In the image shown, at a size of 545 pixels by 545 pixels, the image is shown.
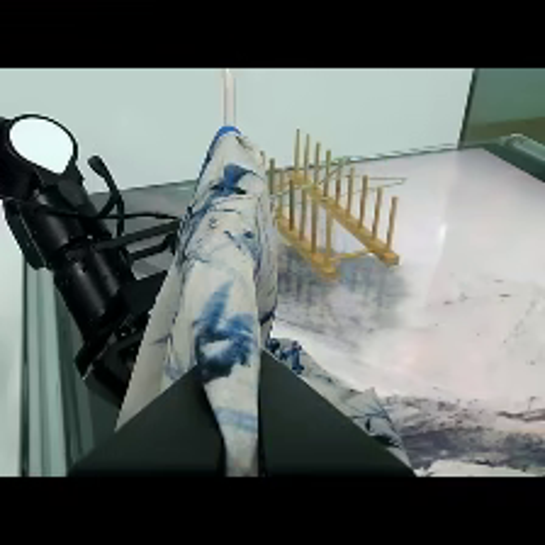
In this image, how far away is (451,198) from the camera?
1.042 m

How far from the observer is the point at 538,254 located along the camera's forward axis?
86.6 centimetres

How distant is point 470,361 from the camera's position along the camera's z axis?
0.661 m

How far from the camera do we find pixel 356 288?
2.609 ft

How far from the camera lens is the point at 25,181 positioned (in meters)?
0.486

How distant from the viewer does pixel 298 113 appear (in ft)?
3.648

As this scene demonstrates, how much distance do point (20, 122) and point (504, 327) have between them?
608 mm

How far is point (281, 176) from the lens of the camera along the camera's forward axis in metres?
1.067

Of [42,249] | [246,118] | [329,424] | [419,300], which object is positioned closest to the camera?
[329,424]

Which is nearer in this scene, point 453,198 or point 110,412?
point 110,412

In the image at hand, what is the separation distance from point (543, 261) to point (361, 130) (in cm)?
48.7

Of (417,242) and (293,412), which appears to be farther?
(417,242)

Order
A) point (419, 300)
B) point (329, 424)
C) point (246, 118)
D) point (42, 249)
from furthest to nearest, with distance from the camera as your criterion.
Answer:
point (246, 118) > point (419, 300) > point (42, 249) > point (329, 424)

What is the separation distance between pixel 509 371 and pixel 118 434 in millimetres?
636

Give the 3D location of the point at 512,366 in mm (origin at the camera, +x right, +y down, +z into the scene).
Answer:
(320, 77, 651)

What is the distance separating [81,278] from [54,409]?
0.205m

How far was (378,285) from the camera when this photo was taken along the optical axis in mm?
799

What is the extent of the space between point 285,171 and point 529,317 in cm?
54.7

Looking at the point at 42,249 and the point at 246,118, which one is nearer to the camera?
the point at 42,249

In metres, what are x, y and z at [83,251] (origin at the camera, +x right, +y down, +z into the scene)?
(-0.128, -0.041, 0.469)

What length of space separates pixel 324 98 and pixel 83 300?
0.825m

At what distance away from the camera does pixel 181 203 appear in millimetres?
1036

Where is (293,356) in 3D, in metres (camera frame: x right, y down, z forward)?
(0.058, 0.058, 0.577)
